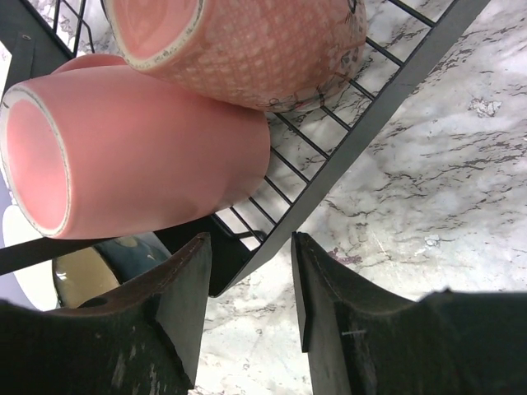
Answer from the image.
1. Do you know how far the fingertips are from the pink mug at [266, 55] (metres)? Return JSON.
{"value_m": 0.081}
